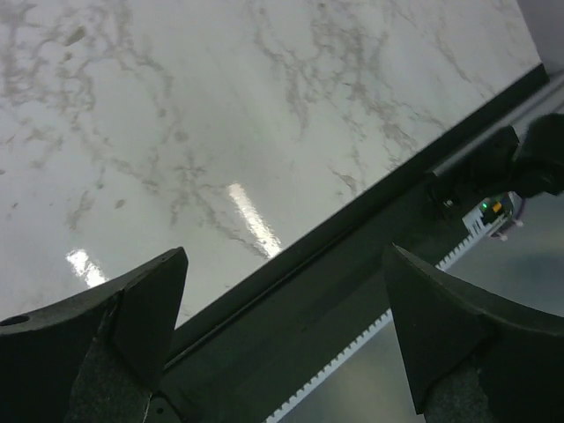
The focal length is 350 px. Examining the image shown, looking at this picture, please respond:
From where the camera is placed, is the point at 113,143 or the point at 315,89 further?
the point at 315,89

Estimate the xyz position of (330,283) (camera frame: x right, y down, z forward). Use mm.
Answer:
(53, 86, 423)

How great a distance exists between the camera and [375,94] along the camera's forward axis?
0.46 meters

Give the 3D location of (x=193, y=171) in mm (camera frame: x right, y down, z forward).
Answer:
(-100, -45, 371)

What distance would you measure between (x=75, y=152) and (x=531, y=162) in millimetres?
490

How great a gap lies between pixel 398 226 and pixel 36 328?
17.47 inches

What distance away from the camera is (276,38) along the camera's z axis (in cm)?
40.9

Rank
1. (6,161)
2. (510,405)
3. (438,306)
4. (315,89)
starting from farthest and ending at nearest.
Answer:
(315,89)
(6,161)
(438,306)
(510,405)

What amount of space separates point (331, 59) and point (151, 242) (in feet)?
1.01

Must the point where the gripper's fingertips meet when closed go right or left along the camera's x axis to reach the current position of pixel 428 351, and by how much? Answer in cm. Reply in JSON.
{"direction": "right", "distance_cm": 4.4}

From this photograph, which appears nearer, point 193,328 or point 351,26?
point 193,328

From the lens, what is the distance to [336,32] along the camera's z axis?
43.8 cm

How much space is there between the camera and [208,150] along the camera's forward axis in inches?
14.85

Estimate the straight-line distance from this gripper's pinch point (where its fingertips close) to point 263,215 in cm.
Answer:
25.1

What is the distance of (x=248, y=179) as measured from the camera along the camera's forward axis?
0.39m

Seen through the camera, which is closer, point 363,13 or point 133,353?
point 133,353

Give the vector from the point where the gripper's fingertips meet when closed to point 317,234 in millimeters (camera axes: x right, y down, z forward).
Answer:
(39, 8, 273)

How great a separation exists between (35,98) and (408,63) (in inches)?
17.62

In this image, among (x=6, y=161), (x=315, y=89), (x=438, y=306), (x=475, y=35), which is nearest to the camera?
(x=438, y=306)

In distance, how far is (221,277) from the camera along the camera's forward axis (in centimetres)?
37.9

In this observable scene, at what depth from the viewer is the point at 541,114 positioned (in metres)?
0.57

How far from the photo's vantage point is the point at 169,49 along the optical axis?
36.5 centimetres

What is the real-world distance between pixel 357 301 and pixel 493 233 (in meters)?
0.26

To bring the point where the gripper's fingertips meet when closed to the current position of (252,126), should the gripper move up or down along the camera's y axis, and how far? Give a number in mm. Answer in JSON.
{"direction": "up", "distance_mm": 118}

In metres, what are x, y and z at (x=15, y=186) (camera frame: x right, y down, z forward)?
(-0.249, -0.024, 0.313)

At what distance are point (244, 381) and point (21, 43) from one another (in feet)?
1.32

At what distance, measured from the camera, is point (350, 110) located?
44.3 cm
